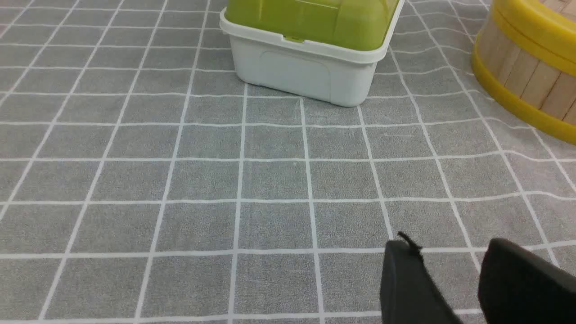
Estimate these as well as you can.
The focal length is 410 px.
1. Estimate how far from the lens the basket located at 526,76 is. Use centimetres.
31.8 cm.
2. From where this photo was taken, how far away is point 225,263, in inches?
9.2 in.
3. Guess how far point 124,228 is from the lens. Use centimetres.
24.5 cm.
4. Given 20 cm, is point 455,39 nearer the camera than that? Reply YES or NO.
NO.
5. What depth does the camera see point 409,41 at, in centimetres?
43.0 cm.
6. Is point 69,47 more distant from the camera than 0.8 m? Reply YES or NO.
NO.
